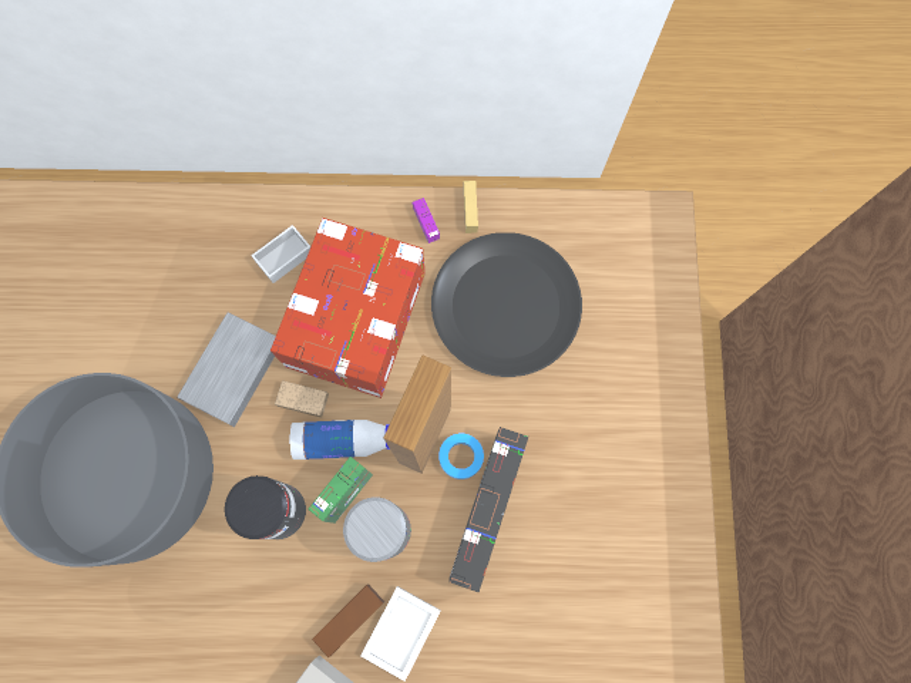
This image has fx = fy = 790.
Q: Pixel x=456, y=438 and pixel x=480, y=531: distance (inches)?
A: 5
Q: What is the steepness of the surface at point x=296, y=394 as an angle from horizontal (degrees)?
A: 0
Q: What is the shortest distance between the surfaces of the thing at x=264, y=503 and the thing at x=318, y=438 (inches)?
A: 1
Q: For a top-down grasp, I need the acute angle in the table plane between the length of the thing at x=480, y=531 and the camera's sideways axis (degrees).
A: 71
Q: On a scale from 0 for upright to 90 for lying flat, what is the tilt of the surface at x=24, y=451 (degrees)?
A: 0
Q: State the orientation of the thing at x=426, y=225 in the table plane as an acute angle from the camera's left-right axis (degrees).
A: 67
